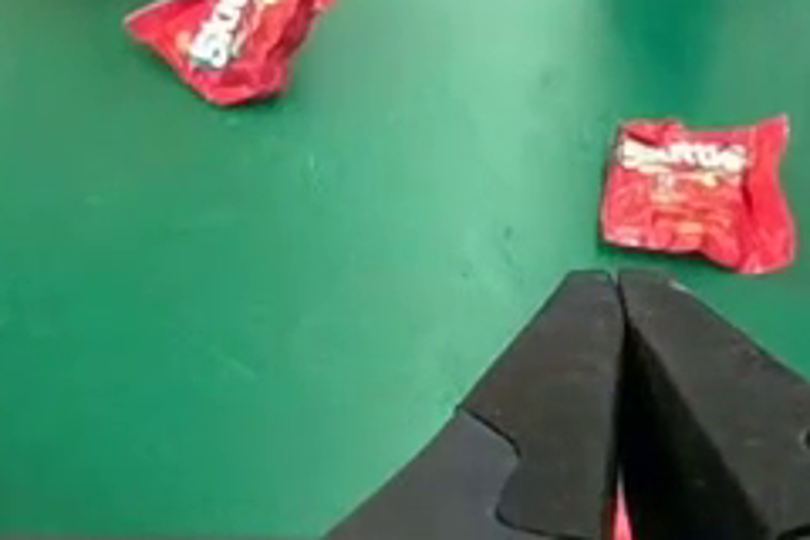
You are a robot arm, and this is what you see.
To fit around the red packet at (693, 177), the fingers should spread 7 cm.
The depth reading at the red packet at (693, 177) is 43 cm.
